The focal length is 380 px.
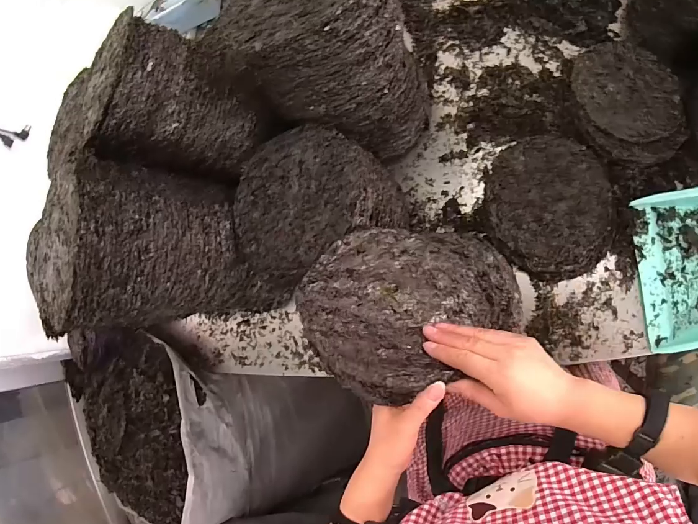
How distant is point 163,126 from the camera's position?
1.434ft

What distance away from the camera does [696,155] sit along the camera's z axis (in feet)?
1.345

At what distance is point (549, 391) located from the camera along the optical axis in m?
0.285

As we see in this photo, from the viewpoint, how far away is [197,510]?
2.099ft

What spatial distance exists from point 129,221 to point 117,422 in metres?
0.489

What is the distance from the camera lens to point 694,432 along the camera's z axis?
21.2 centimetres

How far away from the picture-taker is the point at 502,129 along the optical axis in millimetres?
573

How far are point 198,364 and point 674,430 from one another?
0.881 m

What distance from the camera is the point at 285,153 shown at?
1.633 feet

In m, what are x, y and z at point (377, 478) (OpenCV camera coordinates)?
(0.017, 0.207, 0.325)

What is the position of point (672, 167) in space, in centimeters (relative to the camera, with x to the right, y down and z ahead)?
(51.5, -16.8, 44.2)

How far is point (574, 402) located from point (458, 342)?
12.3 centimetres

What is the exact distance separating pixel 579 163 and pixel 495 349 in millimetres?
362

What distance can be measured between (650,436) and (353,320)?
0.307 meters

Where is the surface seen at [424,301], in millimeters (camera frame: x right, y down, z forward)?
(80, 42, 397)

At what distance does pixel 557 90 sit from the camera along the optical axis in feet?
1.755

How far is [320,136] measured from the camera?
47.7cm
